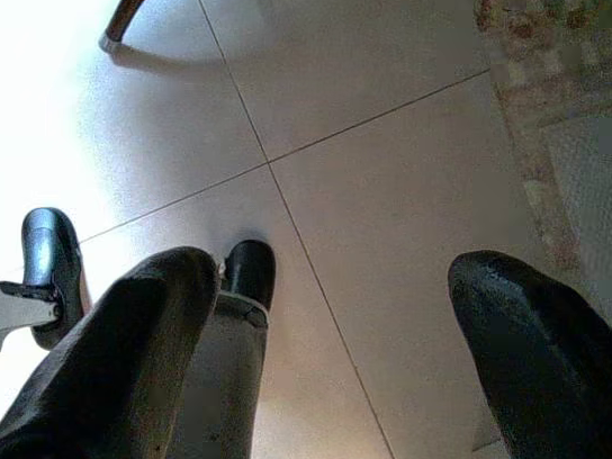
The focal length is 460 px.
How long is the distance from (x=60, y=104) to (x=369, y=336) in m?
0.535

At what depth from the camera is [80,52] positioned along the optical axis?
594mm

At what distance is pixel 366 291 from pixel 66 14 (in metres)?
0.555

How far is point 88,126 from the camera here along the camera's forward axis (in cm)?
60.5

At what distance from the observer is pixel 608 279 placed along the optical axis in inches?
26.12

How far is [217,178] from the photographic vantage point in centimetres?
62.0

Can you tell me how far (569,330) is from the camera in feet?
0.220

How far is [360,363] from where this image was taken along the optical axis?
654mm

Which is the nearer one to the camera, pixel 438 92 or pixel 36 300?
pixel 36 300

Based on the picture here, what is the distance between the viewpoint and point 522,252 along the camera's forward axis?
655 mm

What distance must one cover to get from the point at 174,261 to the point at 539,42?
2.292ft

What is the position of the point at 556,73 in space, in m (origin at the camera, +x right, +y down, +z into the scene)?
(0.349, -0.218, 0.635)

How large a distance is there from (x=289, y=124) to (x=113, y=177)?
0.832 ft

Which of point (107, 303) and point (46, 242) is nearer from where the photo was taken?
point (107, 303)

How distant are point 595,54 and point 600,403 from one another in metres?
0.731

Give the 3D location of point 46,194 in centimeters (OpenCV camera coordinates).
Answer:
(-35.8, -4.9, 61.1)

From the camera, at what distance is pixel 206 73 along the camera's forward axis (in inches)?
23.82

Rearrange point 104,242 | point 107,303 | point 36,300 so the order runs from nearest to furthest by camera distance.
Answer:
1. point 107,303
2. point 36,300
3. point 104,242

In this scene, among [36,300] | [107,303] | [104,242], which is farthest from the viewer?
[104,242]

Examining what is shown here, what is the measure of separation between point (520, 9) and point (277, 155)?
1.286 ft

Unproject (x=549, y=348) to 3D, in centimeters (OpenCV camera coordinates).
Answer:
(3.6, 1.7, 6.8)

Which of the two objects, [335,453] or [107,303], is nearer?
[107,303]

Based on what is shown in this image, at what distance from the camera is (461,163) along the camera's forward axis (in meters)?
0.638
